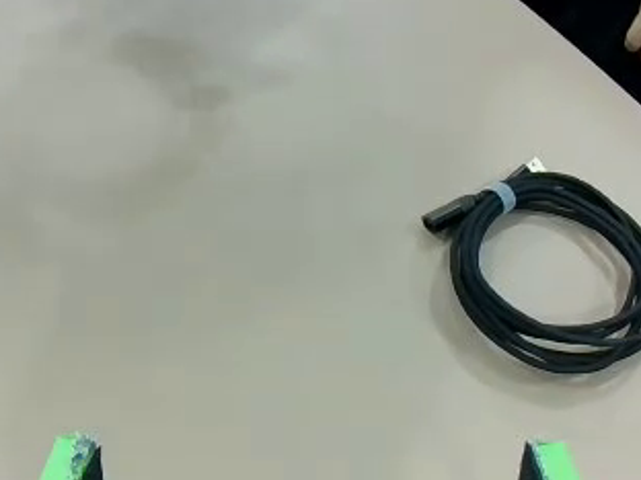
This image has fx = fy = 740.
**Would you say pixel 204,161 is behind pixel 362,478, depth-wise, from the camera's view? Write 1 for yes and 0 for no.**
1

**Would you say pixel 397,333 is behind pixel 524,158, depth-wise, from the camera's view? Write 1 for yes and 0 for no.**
0

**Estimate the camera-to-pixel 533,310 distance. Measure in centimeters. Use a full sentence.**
In this image, the depth of pixel 533,310 is roughly 41.7 centimetres.

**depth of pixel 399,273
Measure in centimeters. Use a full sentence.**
Pixel 399,273 has a depth from the camera of 42.6 centimetres.

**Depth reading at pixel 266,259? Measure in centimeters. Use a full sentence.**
From where the picture was taken, pixel 266,259 is about 42.5 centimetres away.

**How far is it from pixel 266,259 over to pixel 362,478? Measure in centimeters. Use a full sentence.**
The distance of pixel 266,259 from pixel 362,478 is about 13.8 centimetres.

